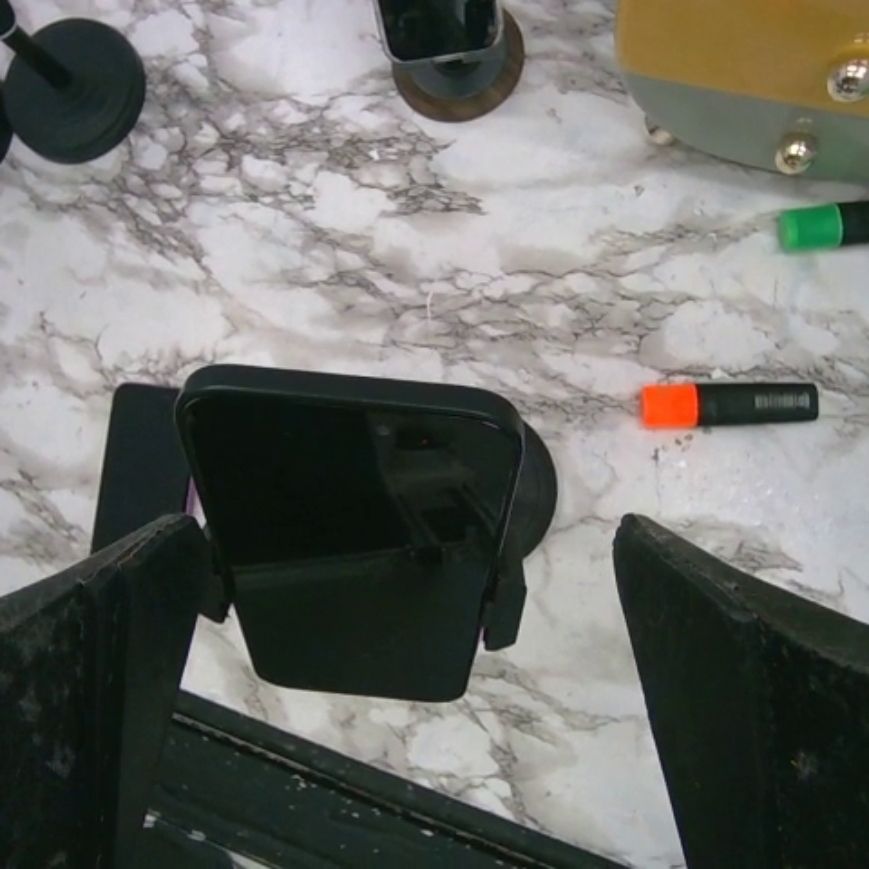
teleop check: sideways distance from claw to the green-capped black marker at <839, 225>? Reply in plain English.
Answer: Roughly 25.9 cm to the right for the green-capped black marker at <839, 225>.
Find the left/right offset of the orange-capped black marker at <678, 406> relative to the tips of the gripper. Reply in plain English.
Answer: For the orange-capped black marker at <678, 406>: 15.9 cm to the right.
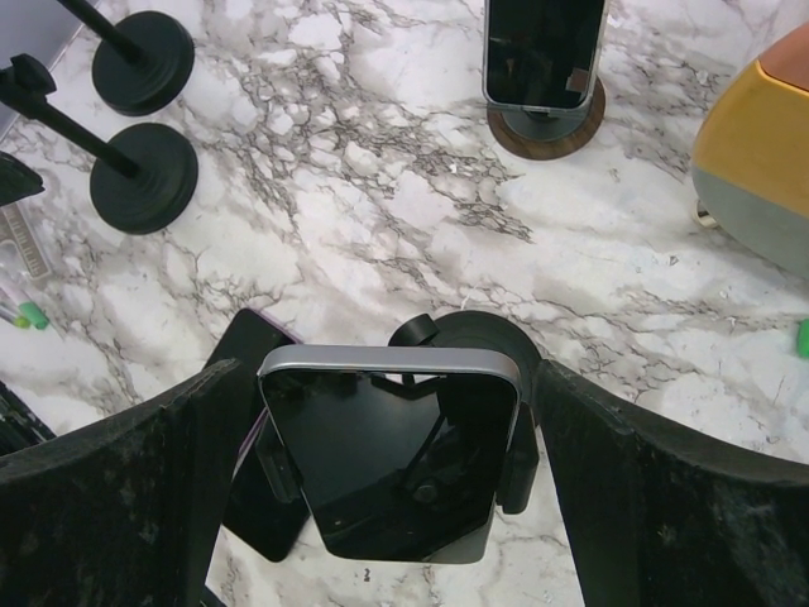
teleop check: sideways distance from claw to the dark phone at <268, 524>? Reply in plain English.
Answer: Roughly 10.5 cm to the left for the dark phone at <268, 524>.
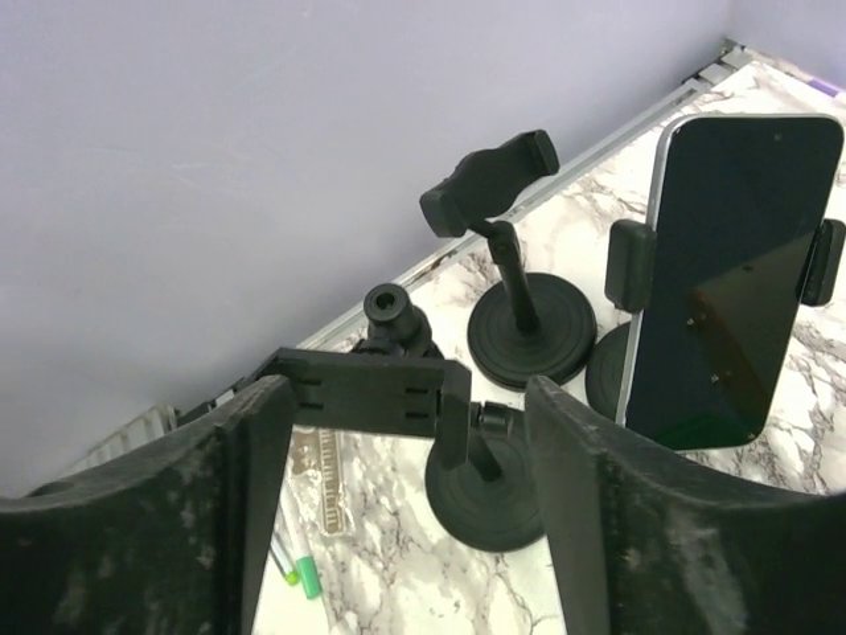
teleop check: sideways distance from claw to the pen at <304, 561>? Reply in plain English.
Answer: Roughly 9.5 cm to the left for the pen at <304, 561>.
